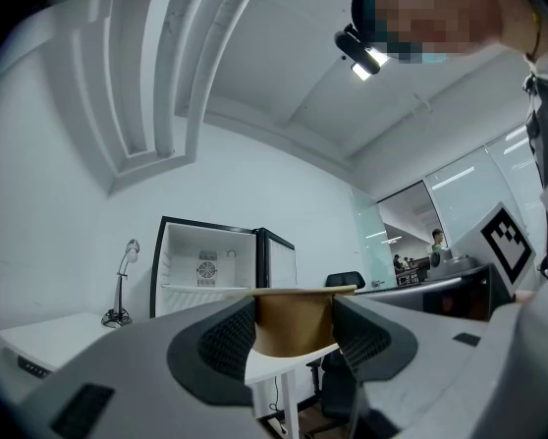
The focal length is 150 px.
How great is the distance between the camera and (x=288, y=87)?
4.863 ft

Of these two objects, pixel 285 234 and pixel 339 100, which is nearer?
pixel 285 234

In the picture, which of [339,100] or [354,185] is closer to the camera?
[339,100]

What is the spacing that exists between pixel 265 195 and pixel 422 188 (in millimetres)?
2633

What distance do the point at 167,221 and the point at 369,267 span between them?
6.706 feet

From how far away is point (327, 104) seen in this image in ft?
6.016

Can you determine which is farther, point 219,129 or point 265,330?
point 219,129

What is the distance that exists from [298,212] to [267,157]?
66.2 centimetres

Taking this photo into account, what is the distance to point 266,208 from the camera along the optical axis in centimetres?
121.8

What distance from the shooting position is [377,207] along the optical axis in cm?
235.9

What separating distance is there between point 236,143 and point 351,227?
1.627m

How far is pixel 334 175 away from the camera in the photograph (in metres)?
2.238

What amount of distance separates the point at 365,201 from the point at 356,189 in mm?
279

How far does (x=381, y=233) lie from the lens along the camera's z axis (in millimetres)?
2069

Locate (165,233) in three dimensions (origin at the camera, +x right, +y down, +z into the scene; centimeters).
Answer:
(-41.8, 4.9, 51.0)

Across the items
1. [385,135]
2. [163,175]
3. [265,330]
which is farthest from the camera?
[385,135]

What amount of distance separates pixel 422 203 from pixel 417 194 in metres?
0.182

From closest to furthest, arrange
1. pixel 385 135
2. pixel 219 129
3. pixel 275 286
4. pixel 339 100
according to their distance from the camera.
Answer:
pixel 275 286 → pixel 219 129 → pixel 339 100 → pixel 385 135

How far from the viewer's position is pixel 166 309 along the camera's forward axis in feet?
1.641

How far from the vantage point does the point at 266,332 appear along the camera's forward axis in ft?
0.270

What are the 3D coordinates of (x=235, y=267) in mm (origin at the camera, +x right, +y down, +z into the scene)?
(-215, 261, 779)

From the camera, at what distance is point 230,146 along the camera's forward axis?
4.292ft

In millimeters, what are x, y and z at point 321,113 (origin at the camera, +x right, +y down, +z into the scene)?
(711, -1692, 1990)
